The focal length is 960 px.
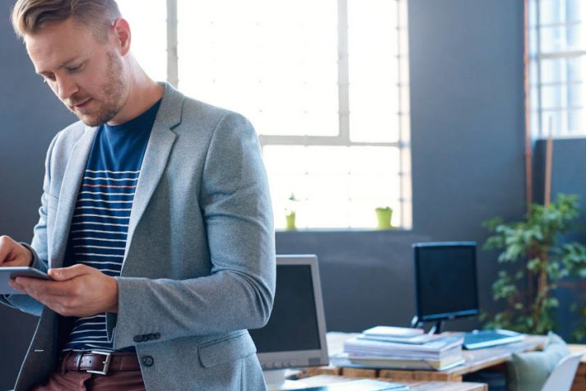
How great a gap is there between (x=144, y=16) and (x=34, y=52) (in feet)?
14.3

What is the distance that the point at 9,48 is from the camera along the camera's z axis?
5316mm

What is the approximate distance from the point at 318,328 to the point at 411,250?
313cm

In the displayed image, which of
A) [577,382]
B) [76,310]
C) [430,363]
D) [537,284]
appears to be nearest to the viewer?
[76,310]

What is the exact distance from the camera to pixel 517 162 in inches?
242

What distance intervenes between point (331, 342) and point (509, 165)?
2379 millimetres

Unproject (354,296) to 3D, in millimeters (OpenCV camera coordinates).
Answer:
(381, 628, 5976)

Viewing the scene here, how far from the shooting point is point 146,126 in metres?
1.76

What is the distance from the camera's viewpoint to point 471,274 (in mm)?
4517

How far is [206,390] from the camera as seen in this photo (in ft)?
5.47

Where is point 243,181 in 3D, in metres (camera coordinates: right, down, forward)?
(-0.09, -0.02, 1.66)

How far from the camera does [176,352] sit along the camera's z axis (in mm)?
1645

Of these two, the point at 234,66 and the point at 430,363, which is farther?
the point at 234,66

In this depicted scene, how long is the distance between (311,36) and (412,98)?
29.9 inches

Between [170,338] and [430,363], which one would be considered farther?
[430,363]

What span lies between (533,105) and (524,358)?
2.74 meters

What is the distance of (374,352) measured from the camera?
350cm

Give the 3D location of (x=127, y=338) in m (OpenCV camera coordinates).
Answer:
(-0.27, 0.23, 1.55)

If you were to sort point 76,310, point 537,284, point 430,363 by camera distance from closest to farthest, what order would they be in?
point 76,310
point 430,363
point 537,284

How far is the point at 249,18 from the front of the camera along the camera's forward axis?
6.07 meters

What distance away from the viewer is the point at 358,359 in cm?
353

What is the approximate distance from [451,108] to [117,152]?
456 cm

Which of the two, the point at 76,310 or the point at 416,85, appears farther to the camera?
the point at 416,85
